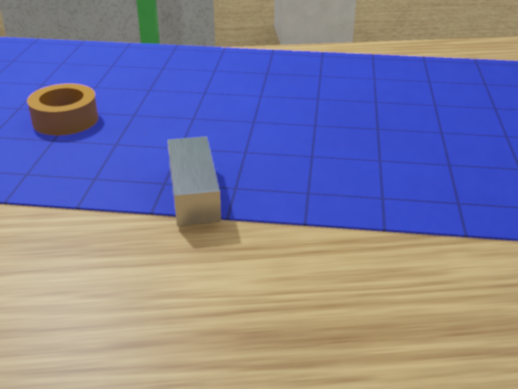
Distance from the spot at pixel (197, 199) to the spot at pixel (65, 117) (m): 0.150 m
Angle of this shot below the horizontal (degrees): 33 degrees
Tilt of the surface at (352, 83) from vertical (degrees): 90 degrees
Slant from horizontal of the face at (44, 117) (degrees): 90 degrees
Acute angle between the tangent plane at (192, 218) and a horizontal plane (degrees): 90 degrees
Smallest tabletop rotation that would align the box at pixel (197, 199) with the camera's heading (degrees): 10 degrees
